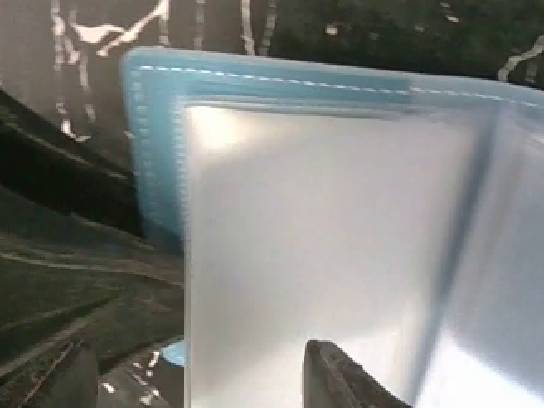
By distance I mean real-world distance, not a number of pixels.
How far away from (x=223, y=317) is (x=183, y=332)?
0.017 metres

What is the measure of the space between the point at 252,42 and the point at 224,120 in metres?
0.040

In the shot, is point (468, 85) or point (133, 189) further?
point (133, 189)

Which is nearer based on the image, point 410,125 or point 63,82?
point 410,125

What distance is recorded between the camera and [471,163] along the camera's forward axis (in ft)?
0.488

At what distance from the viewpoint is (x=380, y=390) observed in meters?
0.110

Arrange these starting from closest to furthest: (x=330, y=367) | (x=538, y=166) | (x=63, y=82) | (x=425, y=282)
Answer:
(x=330, y=367) → (x=538, y=166) → (x=425, y=282) → (x=63, y=82)

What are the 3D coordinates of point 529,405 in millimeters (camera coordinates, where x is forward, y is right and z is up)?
(157, 56, -44)

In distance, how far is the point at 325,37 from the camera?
16.5 centimetres

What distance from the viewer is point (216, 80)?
0.147m

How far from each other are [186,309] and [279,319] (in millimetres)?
22

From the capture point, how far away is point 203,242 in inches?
6.23

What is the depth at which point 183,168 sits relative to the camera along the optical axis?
0.156 m

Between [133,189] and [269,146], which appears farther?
[133,189]

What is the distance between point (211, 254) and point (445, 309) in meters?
0.054

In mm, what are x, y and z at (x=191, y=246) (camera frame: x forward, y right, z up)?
(159, -18, -10)

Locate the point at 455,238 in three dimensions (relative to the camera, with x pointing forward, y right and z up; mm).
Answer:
(157, 39, -8)

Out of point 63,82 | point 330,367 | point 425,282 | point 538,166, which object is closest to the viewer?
point 330,367

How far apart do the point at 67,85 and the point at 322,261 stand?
0.116 meters

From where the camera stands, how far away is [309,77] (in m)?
0.146

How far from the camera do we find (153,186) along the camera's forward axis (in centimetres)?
16.6

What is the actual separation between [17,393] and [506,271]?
0.101m

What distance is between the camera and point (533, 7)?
0.136 meters
